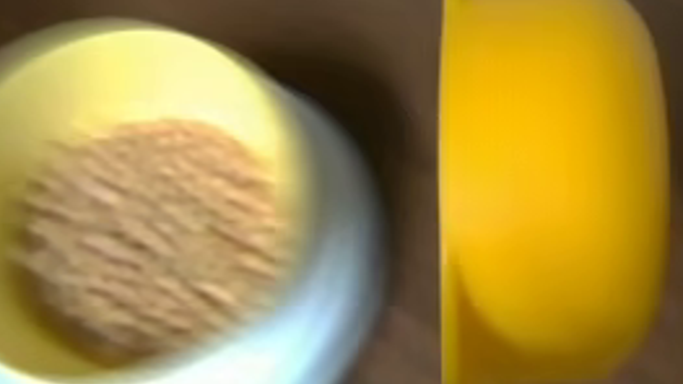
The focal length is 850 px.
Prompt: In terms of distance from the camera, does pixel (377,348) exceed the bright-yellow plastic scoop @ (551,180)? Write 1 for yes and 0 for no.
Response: 1

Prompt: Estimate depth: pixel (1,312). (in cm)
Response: Looks like 28.3 cm.

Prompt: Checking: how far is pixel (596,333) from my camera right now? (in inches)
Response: Approximately 4.0 in.

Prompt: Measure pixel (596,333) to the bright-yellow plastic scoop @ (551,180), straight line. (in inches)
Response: My estimate is 0.8 in.

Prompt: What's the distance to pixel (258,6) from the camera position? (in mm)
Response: That's 390 mm.

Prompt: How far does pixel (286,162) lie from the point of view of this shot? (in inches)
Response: Maybe 11.1 in.

